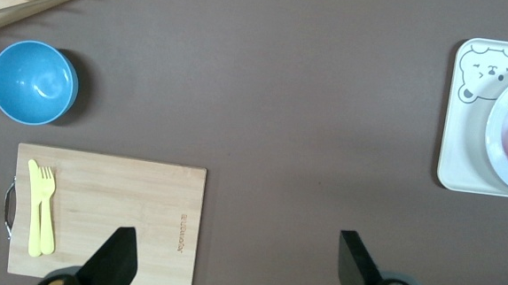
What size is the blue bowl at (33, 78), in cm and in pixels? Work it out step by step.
Physical size ~ 13.2 cm
Edge pixels: (3, 111), (61, 54)
Size in the image = sqrt((61 - 3)**2 + (111 - 54)**2) = 81 px
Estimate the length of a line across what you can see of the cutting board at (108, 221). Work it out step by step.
Physical size ~ 32.7 cm
Edge pixels: (15, 208), (198, 234)
Size in the image = sqrt((198 - 15)**2 + (234 - 208)**2) = 185 px
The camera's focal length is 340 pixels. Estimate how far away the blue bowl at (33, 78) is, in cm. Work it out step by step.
Distance from the camera = focal length * physical size / size in the image = 340 * 13.2 / 81 = 55.4 cm
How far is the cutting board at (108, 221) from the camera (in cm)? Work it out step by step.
Distance from the camera = focal length * physical size / size in the image = 340 * 32.7 / 185 = 60.1 cm
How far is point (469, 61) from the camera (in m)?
0.590
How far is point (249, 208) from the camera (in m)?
0.612
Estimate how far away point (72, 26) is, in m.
0.593
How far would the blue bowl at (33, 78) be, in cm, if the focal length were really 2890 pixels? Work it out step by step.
Distance from the camera = focal length * physical size / size in the image = 2890 * 13.2 / 81 = 471.0 cm
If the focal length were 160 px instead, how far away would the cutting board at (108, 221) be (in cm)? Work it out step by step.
Distance from the camera = focal length * physical size / size in the image = 160 * 32.7 / 185 = 28.3 cm
